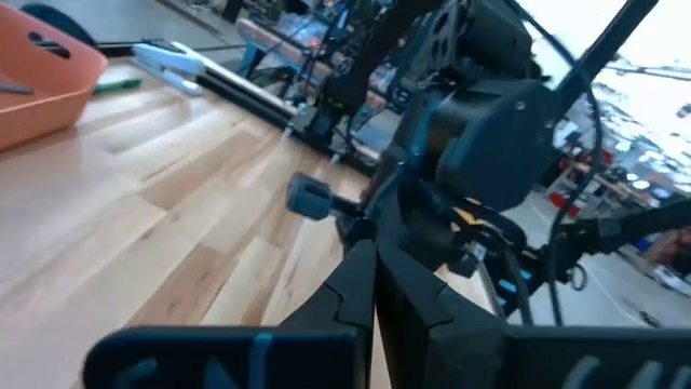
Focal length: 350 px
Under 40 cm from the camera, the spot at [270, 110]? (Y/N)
N.
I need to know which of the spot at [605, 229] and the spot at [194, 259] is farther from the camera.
The spot at [605, 229].
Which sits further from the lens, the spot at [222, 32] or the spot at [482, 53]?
The spot at [222, 32].
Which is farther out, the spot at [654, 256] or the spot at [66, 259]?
The spot at [654, 256].
